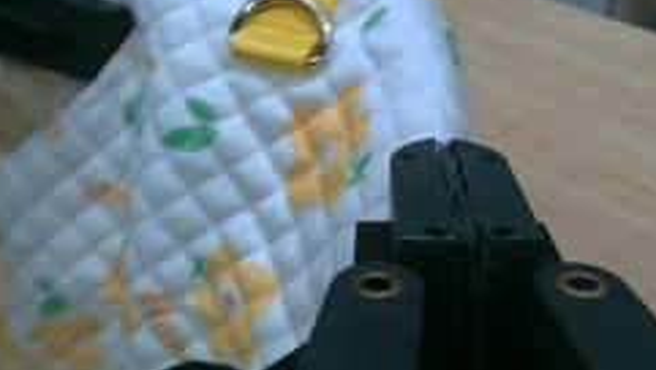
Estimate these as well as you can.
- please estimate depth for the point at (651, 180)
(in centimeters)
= 32.8
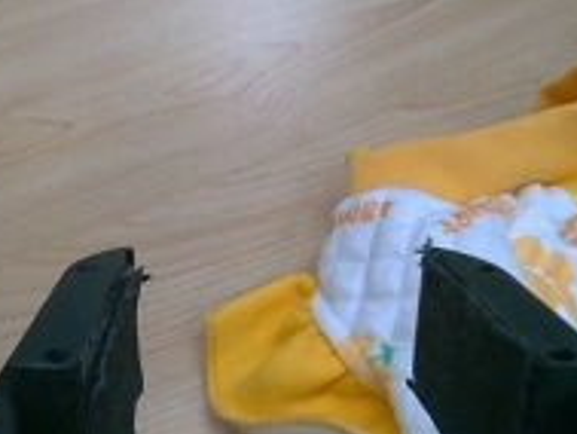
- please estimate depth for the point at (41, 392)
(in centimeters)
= 6.8
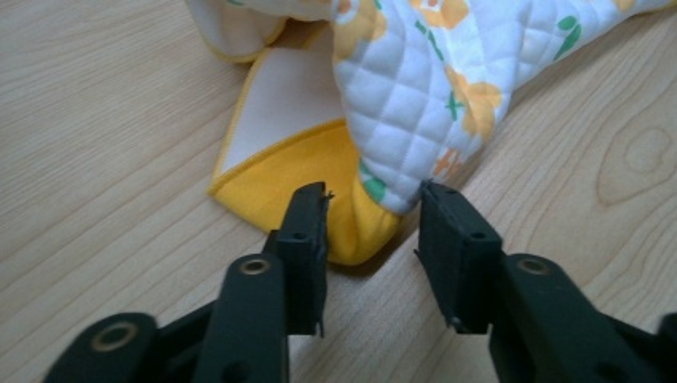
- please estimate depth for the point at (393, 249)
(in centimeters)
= 11.8
